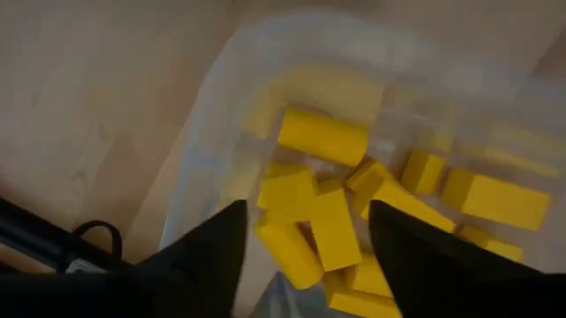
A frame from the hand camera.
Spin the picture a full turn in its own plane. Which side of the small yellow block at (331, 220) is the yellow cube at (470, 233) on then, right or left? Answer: Right.
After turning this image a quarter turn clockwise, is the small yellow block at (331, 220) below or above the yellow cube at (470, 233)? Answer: Above.
